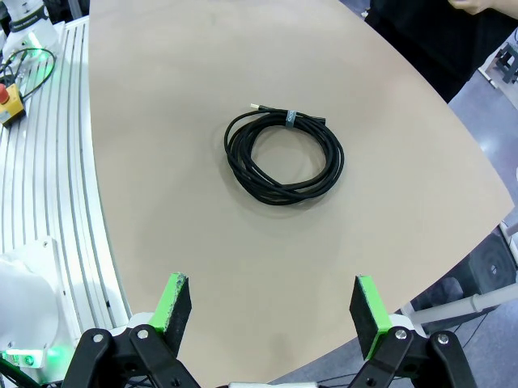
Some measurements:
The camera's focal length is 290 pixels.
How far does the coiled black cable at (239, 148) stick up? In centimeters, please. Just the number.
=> 2.3
